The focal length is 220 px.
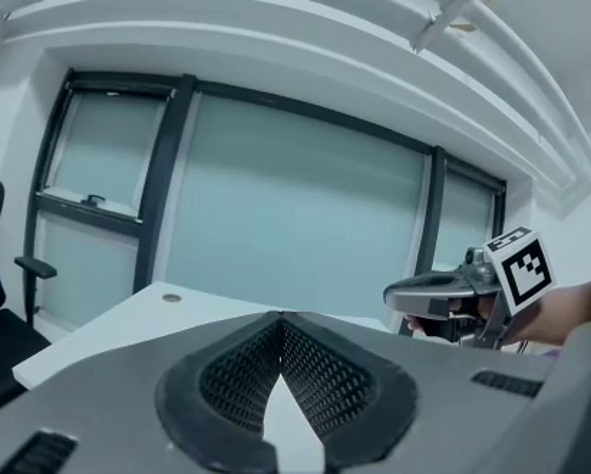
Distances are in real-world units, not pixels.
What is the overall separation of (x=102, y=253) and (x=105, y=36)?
1.245 metres

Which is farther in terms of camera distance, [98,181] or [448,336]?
[98,181]

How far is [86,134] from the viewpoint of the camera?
0.918 metres

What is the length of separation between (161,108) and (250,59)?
63.3 cm

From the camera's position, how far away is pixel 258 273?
1241mm

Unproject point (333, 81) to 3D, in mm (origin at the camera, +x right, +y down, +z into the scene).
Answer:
(196, -740, 874)

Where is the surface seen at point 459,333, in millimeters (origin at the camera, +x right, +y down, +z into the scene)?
(212, 131, 241)

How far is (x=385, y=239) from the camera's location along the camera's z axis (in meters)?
1.381

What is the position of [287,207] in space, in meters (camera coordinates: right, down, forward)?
(-0.044, -0.168, 1.230)

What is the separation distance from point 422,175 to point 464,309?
57.37 inches

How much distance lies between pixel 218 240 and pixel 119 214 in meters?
0.594

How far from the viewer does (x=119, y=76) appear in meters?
0.864

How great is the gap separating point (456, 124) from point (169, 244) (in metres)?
1.839

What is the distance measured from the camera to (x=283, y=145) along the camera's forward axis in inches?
46.60

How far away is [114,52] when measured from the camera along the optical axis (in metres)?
0.673

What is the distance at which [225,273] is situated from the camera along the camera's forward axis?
3.955ft

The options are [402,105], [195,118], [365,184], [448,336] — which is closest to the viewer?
[448,336]

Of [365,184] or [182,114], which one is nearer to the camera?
[182,114]

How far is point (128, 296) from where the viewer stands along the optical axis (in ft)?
3.564

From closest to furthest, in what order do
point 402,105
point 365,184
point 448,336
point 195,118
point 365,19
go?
point 448,336, point 365,19, point 402,105, point 195,118, point 365,184

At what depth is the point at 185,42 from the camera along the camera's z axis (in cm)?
69.3

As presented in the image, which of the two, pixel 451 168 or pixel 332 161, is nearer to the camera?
pixel 332 161

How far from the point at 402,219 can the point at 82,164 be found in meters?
2.124
